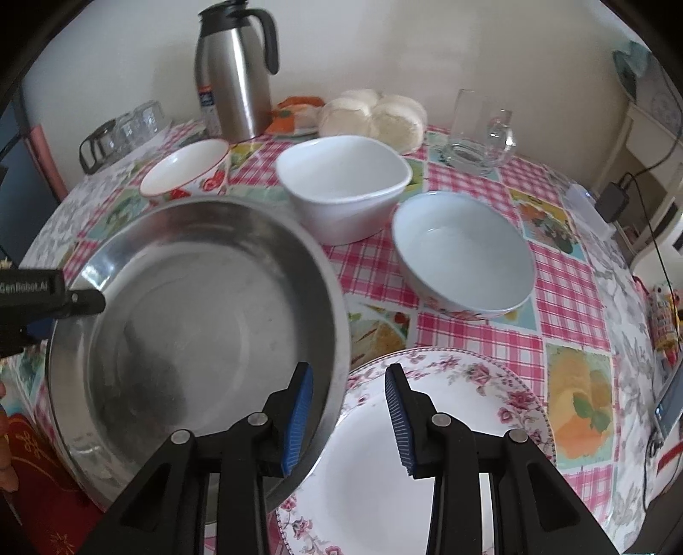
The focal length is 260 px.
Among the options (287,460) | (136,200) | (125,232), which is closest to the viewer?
(287,460)

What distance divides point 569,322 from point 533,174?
0.308 metres

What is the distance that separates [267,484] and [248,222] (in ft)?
0.543

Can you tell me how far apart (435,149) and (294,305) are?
0.356m

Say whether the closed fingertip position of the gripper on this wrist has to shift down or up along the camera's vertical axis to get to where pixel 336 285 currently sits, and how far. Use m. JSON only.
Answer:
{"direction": "up", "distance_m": 0.045}

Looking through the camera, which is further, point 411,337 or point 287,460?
point 411,337

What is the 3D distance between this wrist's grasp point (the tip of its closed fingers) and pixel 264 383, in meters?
0.051

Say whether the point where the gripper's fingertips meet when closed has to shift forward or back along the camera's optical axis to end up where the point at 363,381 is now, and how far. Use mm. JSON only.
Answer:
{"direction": "forward", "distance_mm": 20}

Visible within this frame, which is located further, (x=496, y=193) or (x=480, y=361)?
(x=496, y=193)

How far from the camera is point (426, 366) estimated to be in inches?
6.19

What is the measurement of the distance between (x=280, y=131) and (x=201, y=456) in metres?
0.415

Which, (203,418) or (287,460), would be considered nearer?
(287,460)

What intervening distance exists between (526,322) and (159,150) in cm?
67.4

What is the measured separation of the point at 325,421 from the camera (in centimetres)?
10.9

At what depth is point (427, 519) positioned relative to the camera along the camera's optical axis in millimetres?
119

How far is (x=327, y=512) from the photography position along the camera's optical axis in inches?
4.66

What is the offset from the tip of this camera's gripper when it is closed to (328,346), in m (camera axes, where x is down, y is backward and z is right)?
(-0.013, -0.005, -0.010)

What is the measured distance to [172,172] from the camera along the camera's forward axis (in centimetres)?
24.7

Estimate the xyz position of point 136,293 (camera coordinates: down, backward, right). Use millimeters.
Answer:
(-6, -162, -169)

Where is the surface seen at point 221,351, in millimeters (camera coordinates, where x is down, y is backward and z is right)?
(33, -154, -80)

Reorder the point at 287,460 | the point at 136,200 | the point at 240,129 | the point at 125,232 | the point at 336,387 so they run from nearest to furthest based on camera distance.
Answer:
the point at 287,460
the point at 336,387
the point at 125,232
the point at 136,200
the point at 240,129

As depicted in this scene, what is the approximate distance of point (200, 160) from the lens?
258 mm

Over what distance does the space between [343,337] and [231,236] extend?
12.2 cm

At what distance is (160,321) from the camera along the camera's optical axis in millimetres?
159

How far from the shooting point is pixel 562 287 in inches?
8.51

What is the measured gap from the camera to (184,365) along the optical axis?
149mm

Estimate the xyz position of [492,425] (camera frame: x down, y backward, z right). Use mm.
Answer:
(87, -147, 102)
